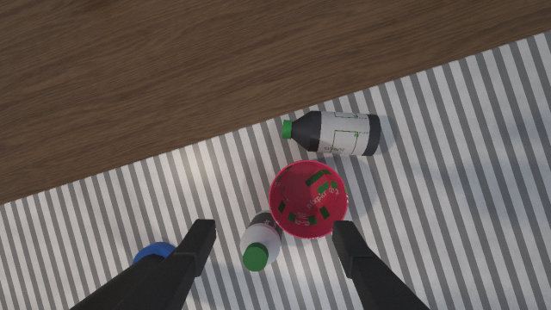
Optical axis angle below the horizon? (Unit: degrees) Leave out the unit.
85
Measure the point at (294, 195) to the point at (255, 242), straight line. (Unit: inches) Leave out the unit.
5
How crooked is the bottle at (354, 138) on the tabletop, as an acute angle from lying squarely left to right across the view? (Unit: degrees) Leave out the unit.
5
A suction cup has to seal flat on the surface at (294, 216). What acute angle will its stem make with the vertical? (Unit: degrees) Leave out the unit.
81
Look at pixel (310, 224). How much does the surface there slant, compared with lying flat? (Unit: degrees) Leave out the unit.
85
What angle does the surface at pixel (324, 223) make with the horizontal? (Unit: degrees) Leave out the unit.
87
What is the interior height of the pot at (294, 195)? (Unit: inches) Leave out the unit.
3
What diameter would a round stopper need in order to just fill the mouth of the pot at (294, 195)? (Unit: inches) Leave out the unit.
4
